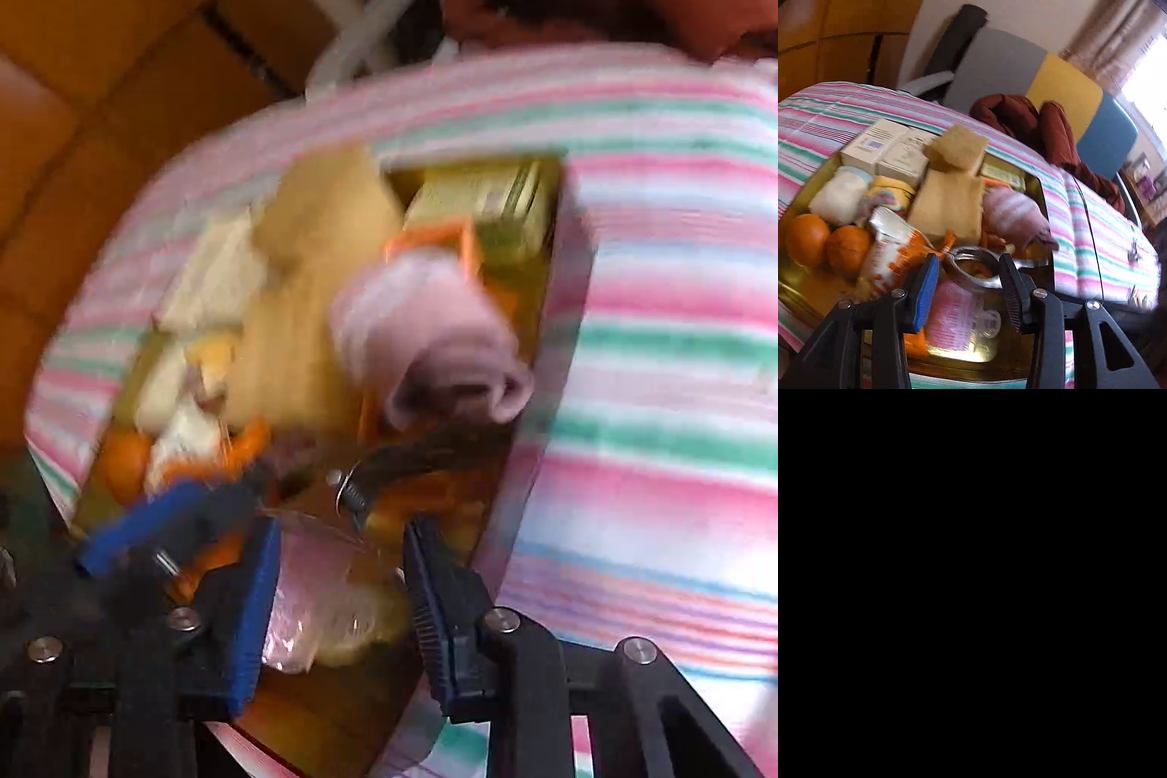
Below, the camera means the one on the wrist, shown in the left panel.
1. Ranking the spot at 527,205 and the spot at 652,165 by distance from the camera, which comes out farther?
[a] the spot at 527,205 [b] the spot at 652,165
b
2. Estimate the extra distance from the camera to the spot at 206,152 compared with the spot at 31,740.
[a] 1706 millimetres [b] 310 millimetres [c] 966 millimetres [d] 547 millimetres
d
3. Work out how far the spot at 266,558 is from the camera's viewpoint.
[a] 47 millimetres [b] 95 millimetres
b
